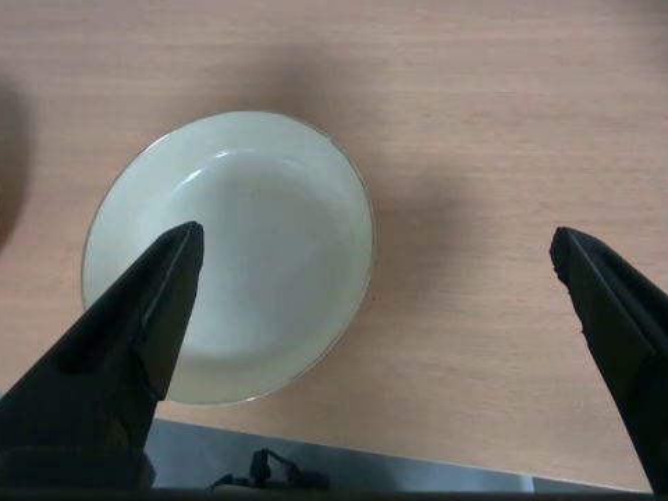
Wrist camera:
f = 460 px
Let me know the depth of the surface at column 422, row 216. 22.2 centimeters
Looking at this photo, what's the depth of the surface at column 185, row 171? 24.5 centimeters
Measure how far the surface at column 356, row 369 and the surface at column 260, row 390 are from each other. 4.3 centimeters
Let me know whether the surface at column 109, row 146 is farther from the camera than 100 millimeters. yes
